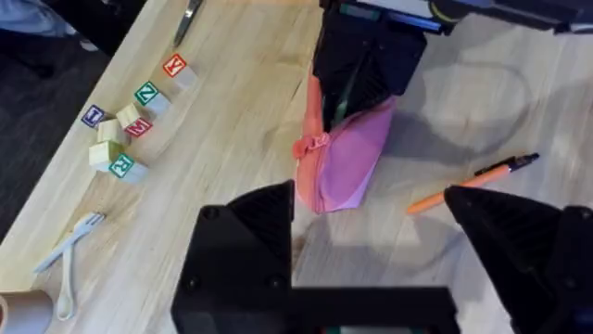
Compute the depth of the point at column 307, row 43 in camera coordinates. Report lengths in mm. 469
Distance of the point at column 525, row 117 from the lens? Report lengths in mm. 377
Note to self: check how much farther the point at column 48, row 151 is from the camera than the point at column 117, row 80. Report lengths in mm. 1090
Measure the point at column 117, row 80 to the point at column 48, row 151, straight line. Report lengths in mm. 1413
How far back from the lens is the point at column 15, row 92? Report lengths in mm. 1770
